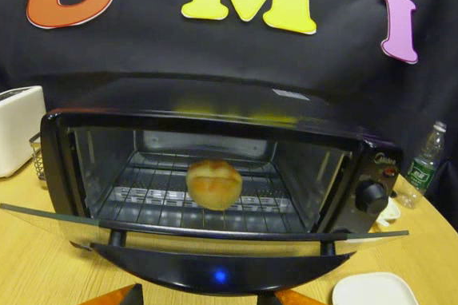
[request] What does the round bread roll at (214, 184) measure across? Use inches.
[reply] 2.3 inches.
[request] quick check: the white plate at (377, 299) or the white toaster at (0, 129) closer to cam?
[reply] The white plate.
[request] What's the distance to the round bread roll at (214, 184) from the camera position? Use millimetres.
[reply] 266 millimetres.
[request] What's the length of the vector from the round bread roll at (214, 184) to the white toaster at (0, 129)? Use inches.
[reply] 15.1 inches.
